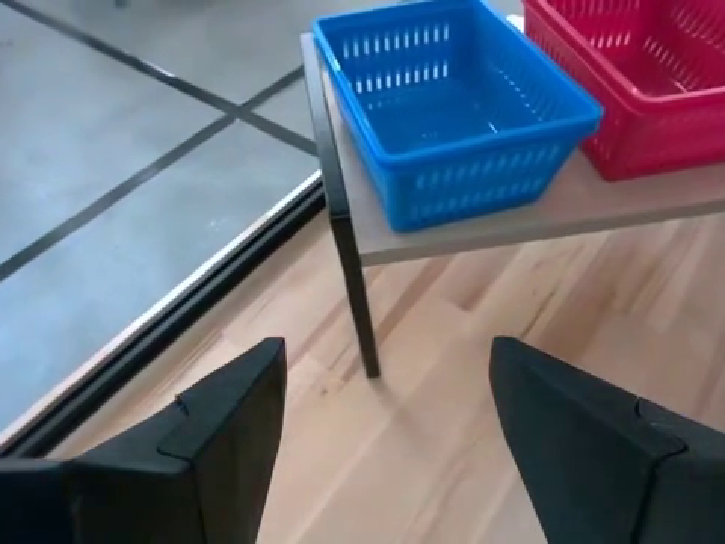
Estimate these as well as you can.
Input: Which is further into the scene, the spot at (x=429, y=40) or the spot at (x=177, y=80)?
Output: Between the spot at (x=429, y=40) and the spot at (x=177, y=80), the object deeper in the scene is the spot at (x=177, y=80).
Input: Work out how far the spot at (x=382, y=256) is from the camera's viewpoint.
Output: In camera coordinates, the spot at (x=382, y=256) has a depth of 27.3 cm.
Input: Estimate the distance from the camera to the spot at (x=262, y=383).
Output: Measured from the camera, the spot at (x=262, y=383) is 8.2 cm away.
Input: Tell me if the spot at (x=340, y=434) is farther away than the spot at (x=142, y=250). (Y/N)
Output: N
